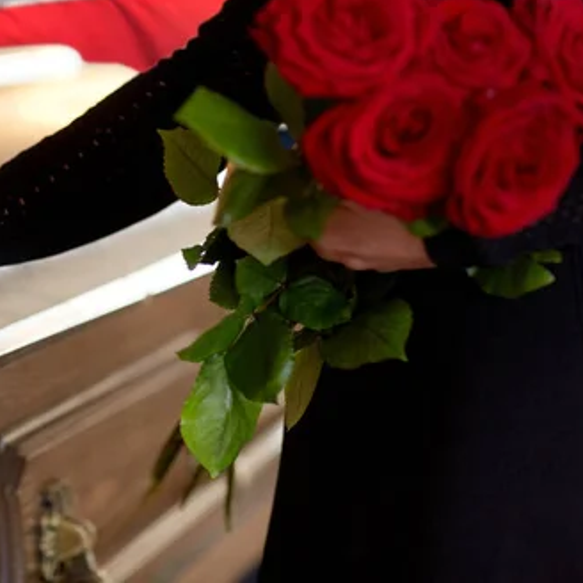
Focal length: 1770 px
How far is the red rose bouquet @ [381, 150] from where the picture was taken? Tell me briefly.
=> Its depth is about 98cm.
